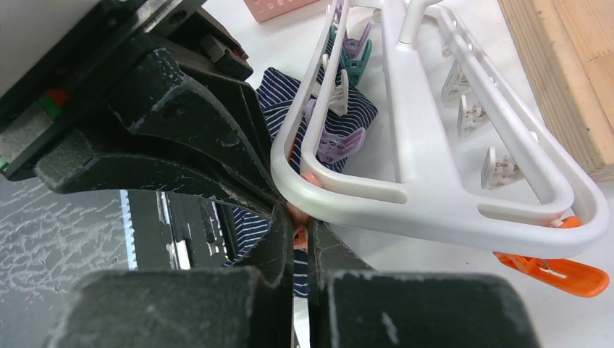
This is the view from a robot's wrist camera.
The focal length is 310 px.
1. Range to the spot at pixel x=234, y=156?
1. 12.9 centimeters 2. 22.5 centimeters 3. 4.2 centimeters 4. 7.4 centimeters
1
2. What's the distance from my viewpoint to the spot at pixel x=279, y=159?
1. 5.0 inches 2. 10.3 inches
1
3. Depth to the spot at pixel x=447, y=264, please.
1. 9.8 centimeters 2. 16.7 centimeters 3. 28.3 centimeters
3
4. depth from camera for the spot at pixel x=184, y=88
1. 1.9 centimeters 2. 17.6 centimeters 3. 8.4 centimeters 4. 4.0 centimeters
3
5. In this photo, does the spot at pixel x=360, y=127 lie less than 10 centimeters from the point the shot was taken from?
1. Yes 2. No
2
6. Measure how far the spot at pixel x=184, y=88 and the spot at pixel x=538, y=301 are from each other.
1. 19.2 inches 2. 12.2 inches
2
